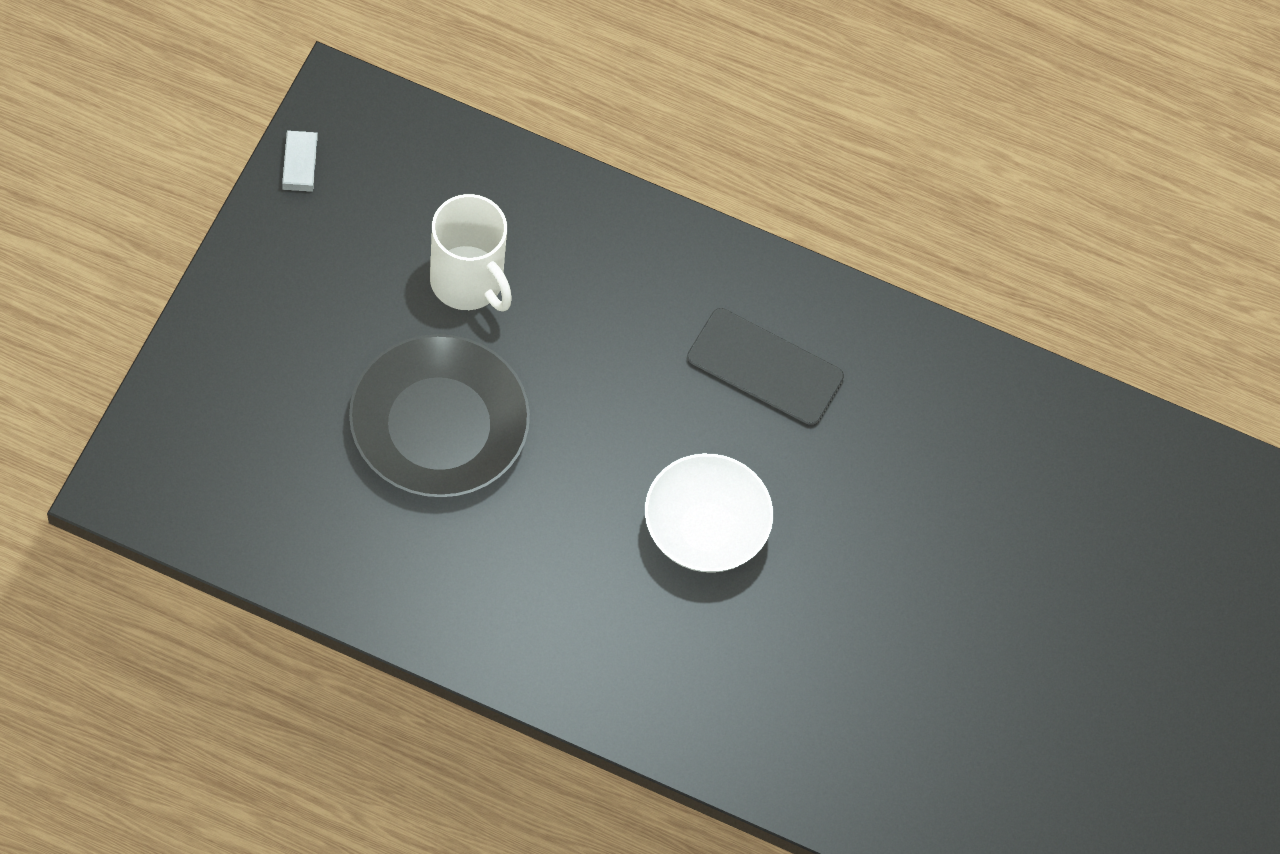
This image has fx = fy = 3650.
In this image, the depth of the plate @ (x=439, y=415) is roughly 12.6 feet.
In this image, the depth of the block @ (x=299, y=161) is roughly 12.9 feet.
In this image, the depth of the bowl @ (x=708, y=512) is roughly 12.5 feet.
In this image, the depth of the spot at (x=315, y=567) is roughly 12.3 feet.
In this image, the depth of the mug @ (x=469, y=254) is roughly 12.8 feet.
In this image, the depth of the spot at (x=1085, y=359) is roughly 15.5 feet.
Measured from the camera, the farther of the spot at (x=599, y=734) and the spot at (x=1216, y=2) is the spot at (x=1216, y=2).
